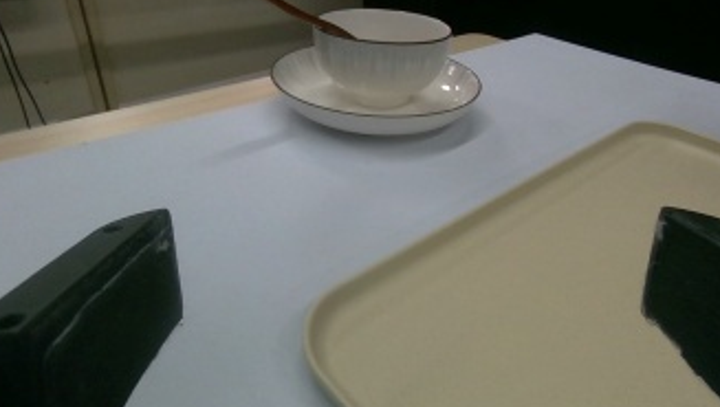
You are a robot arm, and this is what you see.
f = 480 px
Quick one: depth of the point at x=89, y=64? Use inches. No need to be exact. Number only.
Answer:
52
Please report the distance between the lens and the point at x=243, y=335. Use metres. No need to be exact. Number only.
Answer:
0.21
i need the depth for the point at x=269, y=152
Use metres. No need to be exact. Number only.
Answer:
0.35
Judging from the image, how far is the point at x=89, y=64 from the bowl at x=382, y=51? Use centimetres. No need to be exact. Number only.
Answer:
128
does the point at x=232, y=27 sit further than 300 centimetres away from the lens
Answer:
no
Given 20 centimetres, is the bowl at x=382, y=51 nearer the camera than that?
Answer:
no
